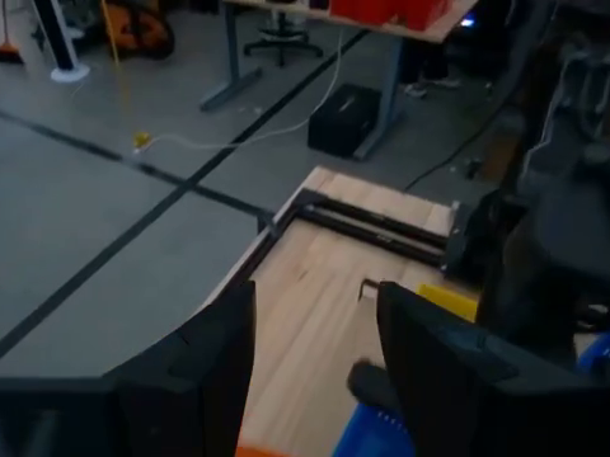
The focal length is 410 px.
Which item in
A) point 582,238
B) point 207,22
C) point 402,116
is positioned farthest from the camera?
point 207,22

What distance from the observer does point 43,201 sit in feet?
6.995

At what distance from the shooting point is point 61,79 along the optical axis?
3191mm

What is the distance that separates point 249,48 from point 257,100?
86.0 centimetres

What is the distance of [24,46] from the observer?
3.621 meters

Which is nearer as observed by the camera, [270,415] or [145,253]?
[270,415]

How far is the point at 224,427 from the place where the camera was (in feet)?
0.232

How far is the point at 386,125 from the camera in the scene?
2.647 m

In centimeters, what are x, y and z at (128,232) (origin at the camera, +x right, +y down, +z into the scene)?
(-86.8, 2.2, 198.6)

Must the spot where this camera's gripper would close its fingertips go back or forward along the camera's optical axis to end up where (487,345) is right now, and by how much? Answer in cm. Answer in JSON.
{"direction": "back", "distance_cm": 3.8}

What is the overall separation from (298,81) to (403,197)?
2.640 m

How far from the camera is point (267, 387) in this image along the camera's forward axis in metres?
0.599

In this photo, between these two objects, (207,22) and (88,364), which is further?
(207,22)

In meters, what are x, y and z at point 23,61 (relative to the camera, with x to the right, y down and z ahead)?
(-2.408, -1.431, 3.390)

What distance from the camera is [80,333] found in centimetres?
156.7

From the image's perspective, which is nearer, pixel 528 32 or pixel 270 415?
pixel 270 415

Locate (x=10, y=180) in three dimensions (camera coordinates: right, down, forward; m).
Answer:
(-1.671, -0.271, 2.245)

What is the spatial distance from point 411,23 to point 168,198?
152.8 cm

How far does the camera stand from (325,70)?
11.354 feet

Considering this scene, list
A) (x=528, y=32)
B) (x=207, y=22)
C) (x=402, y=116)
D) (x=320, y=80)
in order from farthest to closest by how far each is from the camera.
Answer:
(x=207, y=22)
(x=320, y=80)
(x=402, y=116)
(x=528, y=32)

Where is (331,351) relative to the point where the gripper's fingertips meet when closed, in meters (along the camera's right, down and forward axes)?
(0.035, 0.173, 0.540)

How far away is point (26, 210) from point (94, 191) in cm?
34.8

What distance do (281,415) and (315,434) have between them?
2.10 inches

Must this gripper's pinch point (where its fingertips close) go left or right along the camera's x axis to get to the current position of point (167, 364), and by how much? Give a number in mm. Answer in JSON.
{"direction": "left", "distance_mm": 26}

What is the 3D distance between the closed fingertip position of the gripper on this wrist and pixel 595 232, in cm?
16.2

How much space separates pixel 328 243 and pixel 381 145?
6.430 ft

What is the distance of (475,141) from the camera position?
8.785ft
